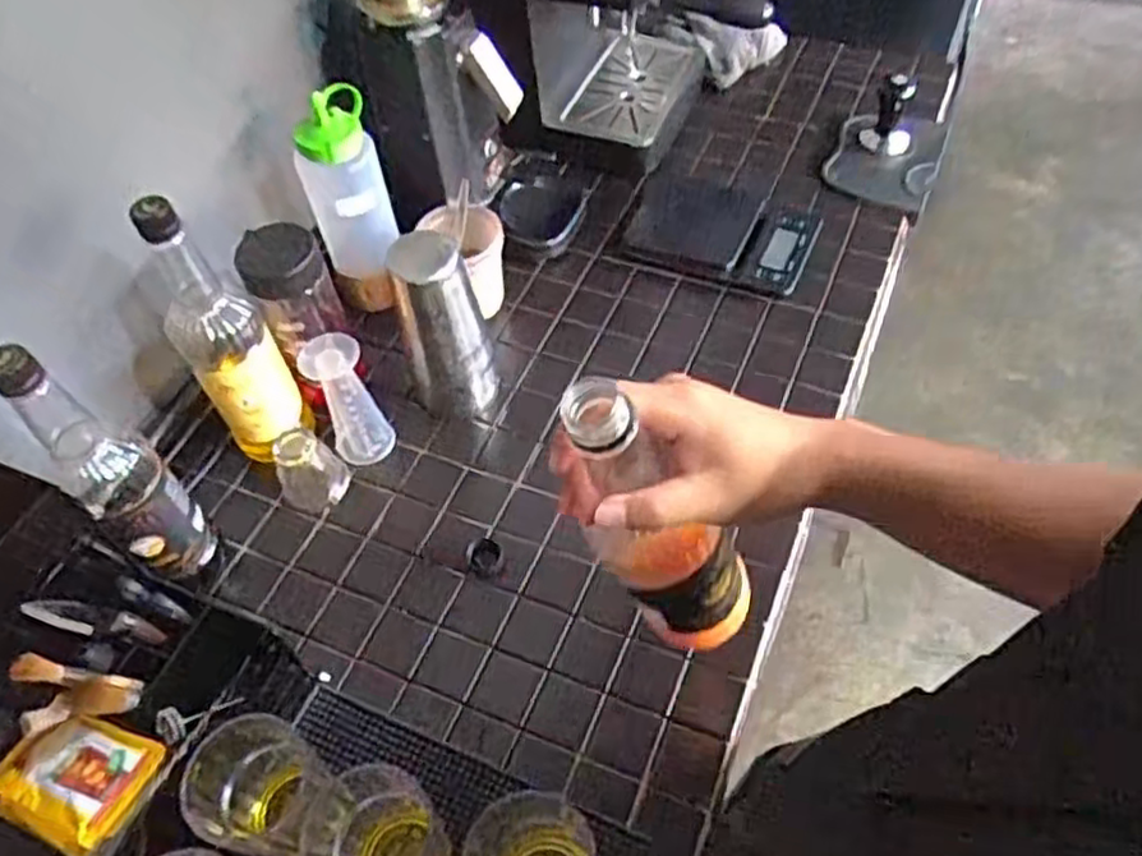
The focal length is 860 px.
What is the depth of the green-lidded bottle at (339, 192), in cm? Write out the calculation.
Edges: (317, 90), (368, 276)
Real span ≈ 18.9 cm
Apparent span = √((368 − 317)² + (276 − 90)²) = 193 px
Distance = focal length × real span / apparent span = 860 × 18.9 / 193 = 84.2 cm
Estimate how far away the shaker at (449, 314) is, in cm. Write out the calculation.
Edges: (422, 230), (468, 420)
Real span ≈ 17.6 cm
Apparent span = √((468 − 422)² + (420 − 230)²) = 195 px
Distance = focal length × real span / apparent span = 860 × 17.6 / 195 = 77.6 cm
